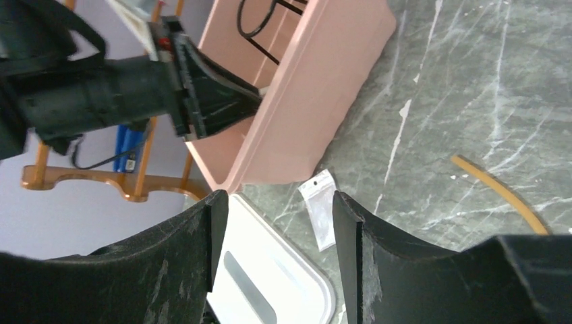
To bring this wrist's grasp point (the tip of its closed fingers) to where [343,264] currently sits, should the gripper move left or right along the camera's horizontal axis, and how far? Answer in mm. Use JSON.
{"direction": "right", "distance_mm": 26}

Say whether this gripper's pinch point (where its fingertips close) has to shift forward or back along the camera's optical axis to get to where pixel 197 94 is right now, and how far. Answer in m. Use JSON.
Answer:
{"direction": "forward", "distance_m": 0.122}

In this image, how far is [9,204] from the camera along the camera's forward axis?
0.533 metres

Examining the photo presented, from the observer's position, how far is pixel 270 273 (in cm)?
44.3

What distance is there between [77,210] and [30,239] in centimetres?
9.1

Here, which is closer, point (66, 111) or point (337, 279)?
point (66, 111)

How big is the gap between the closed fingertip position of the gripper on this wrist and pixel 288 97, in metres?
0.170

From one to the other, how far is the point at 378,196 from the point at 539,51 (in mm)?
200

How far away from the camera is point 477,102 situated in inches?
11.03

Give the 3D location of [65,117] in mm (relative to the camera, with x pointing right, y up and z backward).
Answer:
(-185, 35, -237)

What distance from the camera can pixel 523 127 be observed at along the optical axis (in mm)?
251

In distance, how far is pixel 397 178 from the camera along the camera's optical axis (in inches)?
12.98

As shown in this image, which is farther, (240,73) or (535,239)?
(240,73)

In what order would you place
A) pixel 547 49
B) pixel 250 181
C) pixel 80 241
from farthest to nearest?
pixel 80 241
pixel 250 181
pixel 547 49

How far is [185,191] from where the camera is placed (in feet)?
2.056

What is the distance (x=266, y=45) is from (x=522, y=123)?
1.161ft

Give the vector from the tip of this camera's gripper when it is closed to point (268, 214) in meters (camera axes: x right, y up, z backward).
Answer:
(-0.033, -0.070, -0.336)

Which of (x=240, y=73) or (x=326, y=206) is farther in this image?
(x=240, y=73)

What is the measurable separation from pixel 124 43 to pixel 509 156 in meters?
0.638

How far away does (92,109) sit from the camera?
242 mm

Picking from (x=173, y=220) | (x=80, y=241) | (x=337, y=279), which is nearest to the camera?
(x=173, y=220)

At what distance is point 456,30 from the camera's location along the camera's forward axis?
0.990 feet

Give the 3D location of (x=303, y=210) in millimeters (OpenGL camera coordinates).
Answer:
(18, -72, -428)

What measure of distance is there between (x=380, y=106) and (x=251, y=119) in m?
0.236

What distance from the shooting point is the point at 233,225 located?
1.745ft

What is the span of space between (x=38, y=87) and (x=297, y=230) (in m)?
0.334

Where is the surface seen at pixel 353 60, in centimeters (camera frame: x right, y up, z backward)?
(7.1, 11.4, -33.3)
